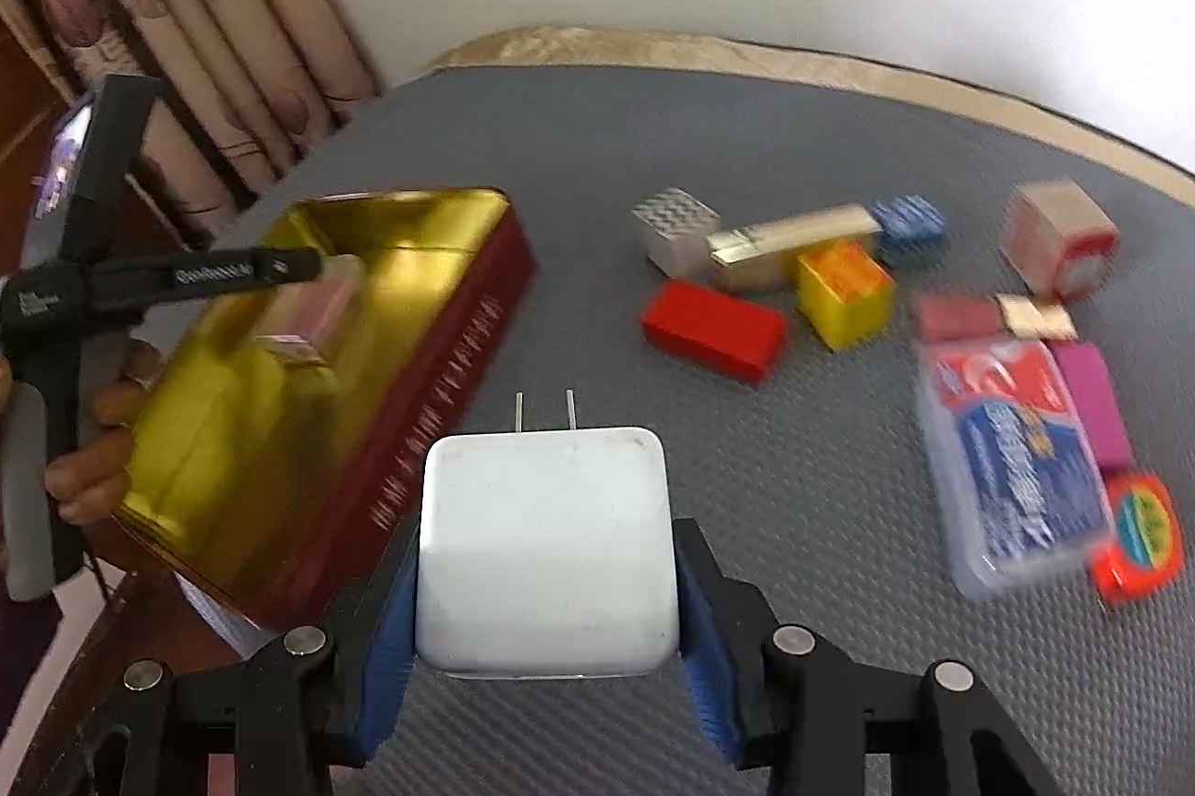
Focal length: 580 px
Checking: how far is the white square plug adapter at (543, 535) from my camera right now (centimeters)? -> around 9.5 centimeters
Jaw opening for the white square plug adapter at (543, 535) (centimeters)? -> around 4.4 centimeters
